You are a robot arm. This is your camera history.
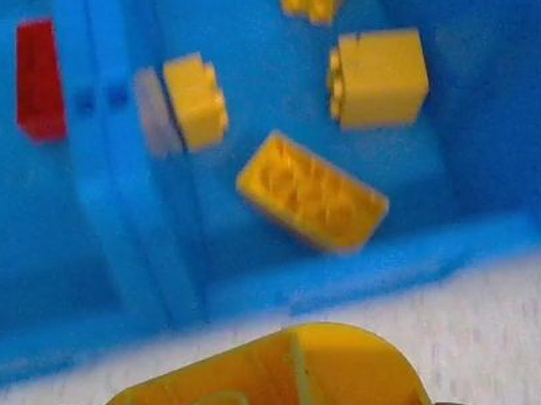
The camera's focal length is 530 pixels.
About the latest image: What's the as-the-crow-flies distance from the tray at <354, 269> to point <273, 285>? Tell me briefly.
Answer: Roughly 3.1cm in a straight line.
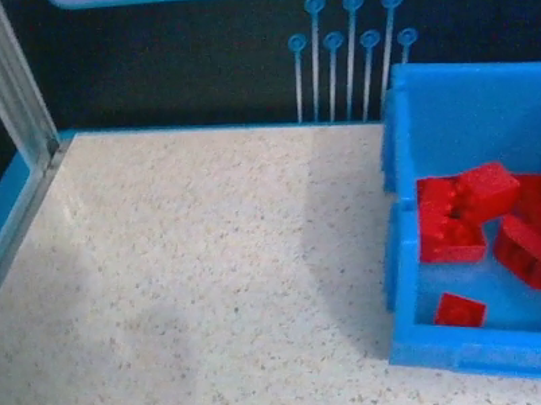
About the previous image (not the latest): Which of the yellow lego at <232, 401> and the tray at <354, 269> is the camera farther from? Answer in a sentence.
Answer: My answer is the tray.
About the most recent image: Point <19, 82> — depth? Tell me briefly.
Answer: Depth: 58.5cm.
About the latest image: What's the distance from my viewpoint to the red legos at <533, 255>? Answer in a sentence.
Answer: It's 40.3cm away.
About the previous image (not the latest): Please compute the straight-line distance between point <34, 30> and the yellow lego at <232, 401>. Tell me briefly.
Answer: Around 26.9cm, point to point.
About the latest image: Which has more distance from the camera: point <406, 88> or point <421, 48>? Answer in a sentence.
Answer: Point <421, 48> lies farther out.
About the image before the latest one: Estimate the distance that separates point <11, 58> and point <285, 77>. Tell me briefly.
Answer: Somewhere around 16.1cm.
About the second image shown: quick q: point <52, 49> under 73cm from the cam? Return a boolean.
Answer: True
